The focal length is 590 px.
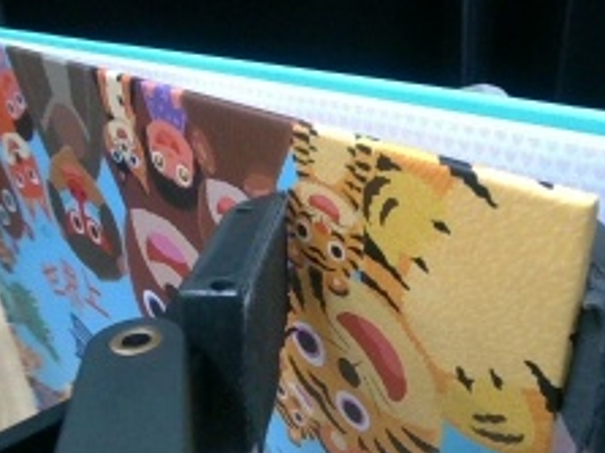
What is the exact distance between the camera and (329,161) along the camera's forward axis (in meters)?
0.085

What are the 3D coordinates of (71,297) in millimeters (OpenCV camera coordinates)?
(-87, 27, 230)

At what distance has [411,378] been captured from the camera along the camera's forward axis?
0.087m

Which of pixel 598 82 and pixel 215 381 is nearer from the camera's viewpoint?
pixel 215 381

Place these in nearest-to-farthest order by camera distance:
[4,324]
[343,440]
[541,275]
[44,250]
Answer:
[541,275], [343,440], [44,250], [4,324]

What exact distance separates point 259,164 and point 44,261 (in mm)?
172

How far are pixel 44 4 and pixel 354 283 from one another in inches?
39.62

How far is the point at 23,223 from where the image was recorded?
241mm

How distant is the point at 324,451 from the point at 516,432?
51mm

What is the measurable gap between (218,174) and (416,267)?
4.6 centimetres

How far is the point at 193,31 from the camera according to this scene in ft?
3.517

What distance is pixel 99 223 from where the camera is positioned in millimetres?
184

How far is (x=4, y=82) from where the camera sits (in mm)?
202

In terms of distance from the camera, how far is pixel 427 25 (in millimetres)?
1328

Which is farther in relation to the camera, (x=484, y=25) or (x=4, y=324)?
(x=484, y=25)

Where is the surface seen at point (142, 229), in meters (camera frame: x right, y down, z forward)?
(-0.043, 0.001, 0.162)

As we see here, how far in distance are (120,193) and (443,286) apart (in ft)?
0.372

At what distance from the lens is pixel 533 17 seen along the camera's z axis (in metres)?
1.346

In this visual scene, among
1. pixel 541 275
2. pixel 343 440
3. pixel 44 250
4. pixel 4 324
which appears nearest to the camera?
pixel 541 275

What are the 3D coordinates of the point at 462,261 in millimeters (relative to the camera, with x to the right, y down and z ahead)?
(20, 4, 73)

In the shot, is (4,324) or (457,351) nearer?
(457,351)

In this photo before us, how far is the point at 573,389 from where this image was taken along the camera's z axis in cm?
7.1
